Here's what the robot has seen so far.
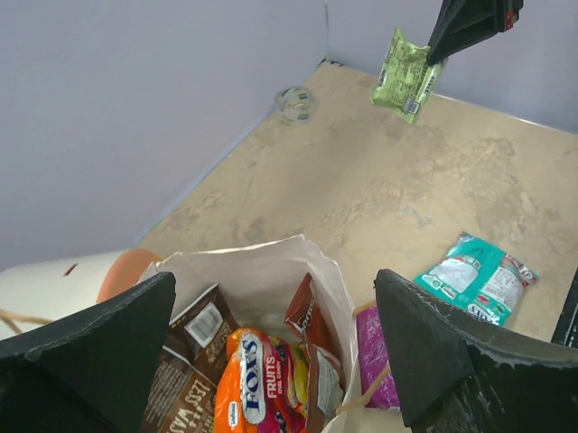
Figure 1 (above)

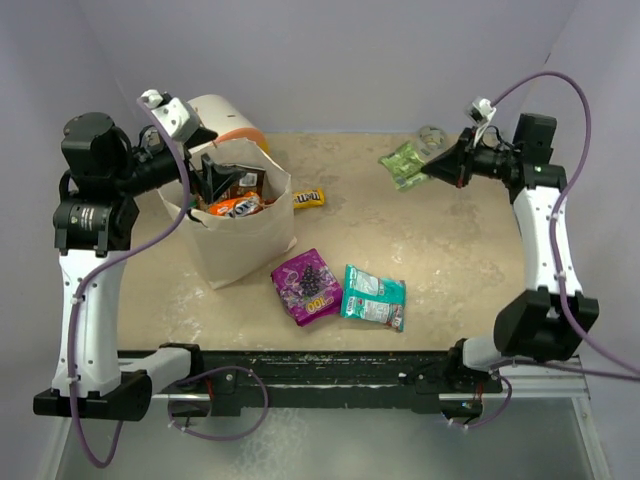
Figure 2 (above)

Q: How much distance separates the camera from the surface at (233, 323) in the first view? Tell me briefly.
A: Looks like 44.8cm.
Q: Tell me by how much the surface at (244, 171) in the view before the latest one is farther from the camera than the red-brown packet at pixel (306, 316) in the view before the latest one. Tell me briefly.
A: 40.7cm farther.
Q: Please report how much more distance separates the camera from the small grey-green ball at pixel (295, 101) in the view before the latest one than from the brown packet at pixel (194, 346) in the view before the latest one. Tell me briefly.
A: Approximately 47.6cm.
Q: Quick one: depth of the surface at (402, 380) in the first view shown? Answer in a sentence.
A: The depth is 11.5cm.
